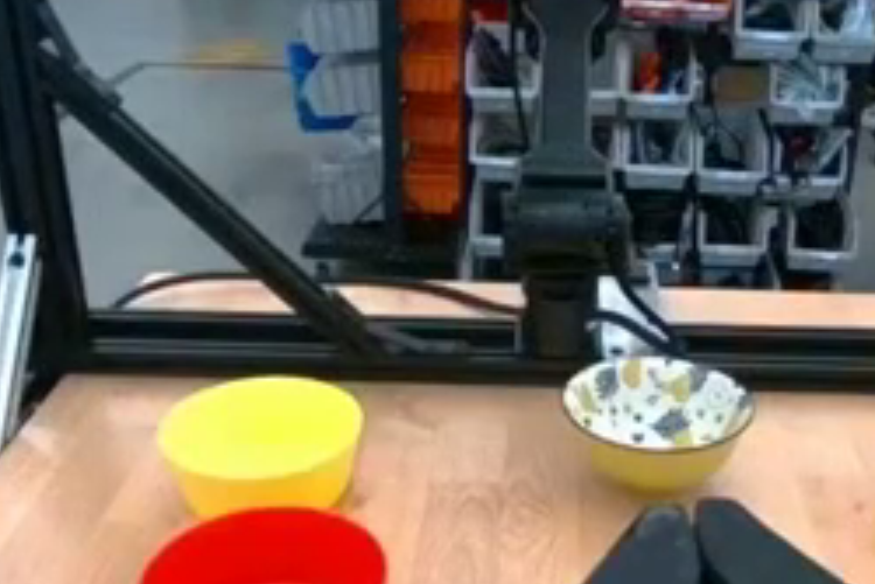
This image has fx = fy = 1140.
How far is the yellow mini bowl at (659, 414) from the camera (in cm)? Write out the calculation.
Actual size ≈ 10.6 cm
Edges: (575, 426), (747, 426)
Size in the image = 747 - 575 = 172 px
Depth = focal length × actual size / size in the image = 1140 × 10.6 / 172 = 70.3 cm
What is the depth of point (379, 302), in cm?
92.6
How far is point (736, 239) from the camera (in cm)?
251.0
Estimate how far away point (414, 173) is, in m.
2.840
